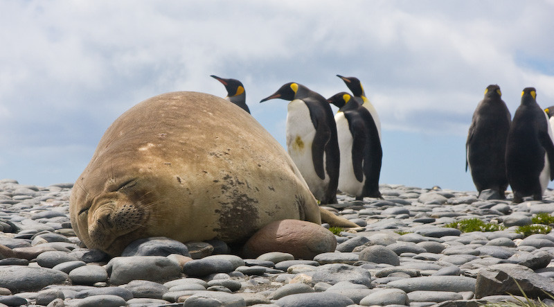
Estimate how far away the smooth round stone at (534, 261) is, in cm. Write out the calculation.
Opposite edges: (510, 262), (553, 258)
Real span ≈ 33.2 cm
Apparent span = √((553 - 510)² + (262 - 258)²) = 43 px
Focal length ≈ 1090 px
Distance = focal length · real span / apparent span = 1090 · 33.2 / 43 = 841.6 cm
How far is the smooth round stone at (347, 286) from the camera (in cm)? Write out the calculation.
Opposite edges: (326, 290), (368, 287)
Real span ≈ 25.4 cm
Apparent span = √((368 - 326)² + (290 - 287)²) = 42 px
Distance = focal length · real span / apparent span = 1090 · 25.4 / 42 = 659.2 cm
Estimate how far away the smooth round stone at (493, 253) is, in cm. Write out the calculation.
Opposite edges: (476, 248), (513, 254)
Real span ≈ 34.1 cm
Apparent span = √((513 - 476)² + (254 - 248)²) = 37 px
Distance = focal length · real span / apparent span = 1090 · 34.1 / 37 = 1004.6 cm
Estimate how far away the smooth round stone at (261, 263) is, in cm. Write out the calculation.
Opposite edges: (244, 262), (275, 264)
Real span ≈ 22.2 cm
Apparent span = √((275 - 244)² + (264 - 262)²) = 31 px
Distance = focal length · real span / apparent span = 1090 · 22.2 / 31 = 780.6 cm
